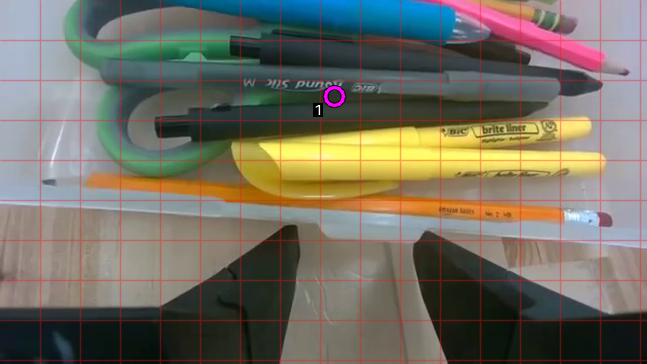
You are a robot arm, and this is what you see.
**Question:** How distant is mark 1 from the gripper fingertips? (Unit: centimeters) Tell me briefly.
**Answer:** The separation between the fingertips and mark 1 measures 4.8 cm.

